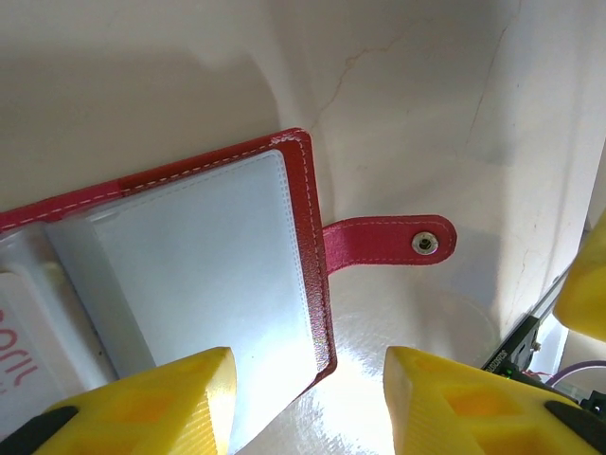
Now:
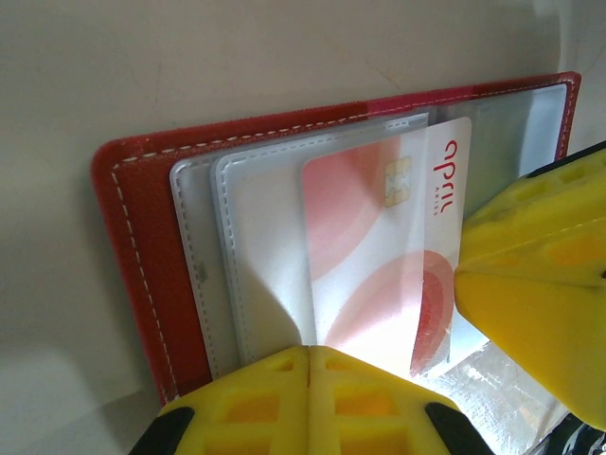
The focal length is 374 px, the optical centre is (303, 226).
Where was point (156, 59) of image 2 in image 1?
out of view
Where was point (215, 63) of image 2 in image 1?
out of view
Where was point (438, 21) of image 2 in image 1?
[4, 119]
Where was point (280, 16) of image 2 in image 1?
out of view
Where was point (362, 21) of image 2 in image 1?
out of view
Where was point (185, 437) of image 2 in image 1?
on the gripper
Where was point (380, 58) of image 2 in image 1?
out of view
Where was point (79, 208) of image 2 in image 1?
out of view
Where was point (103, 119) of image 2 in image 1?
out of view
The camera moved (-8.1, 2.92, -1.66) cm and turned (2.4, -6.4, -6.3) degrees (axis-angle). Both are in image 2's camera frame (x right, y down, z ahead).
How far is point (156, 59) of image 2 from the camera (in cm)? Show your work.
Same point in image 1: out of view, so can't triangulate
Depth ≈ 6.2 cm
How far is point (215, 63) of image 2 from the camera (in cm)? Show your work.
Same point in image 1: out of view, so can't triangulate
Depth ≈ 6.8 cm
